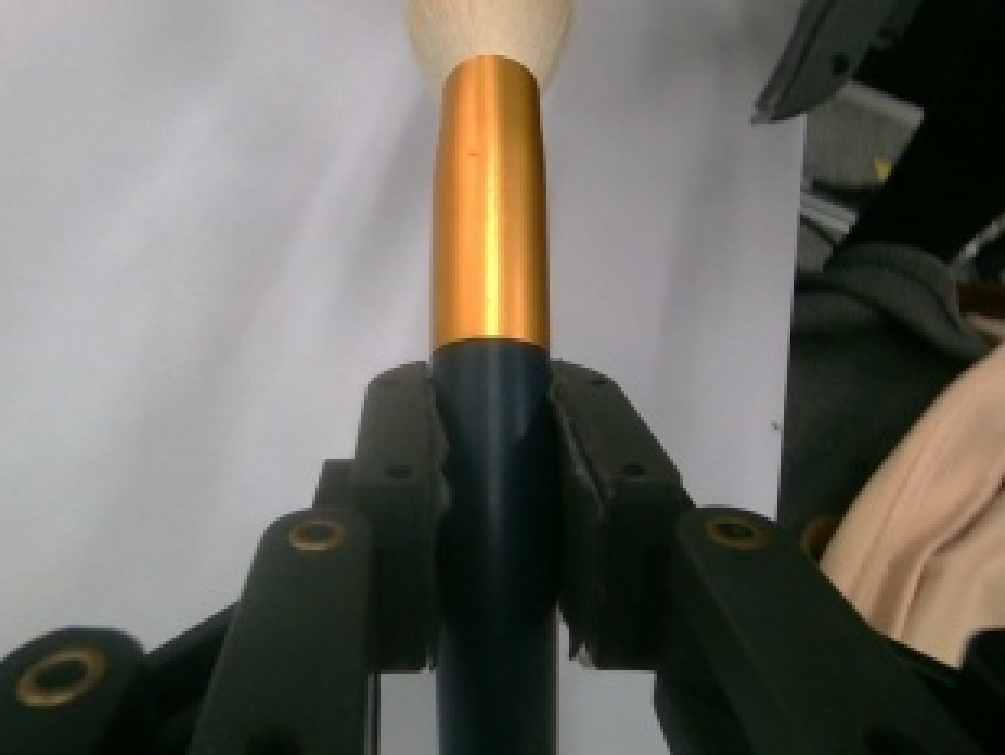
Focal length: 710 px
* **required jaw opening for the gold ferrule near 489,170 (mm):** 14
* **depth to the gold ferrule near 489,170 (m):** 0.09
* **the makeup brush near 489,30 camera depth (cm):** 10
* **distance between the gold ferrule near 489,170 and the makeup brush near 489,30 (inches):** 1
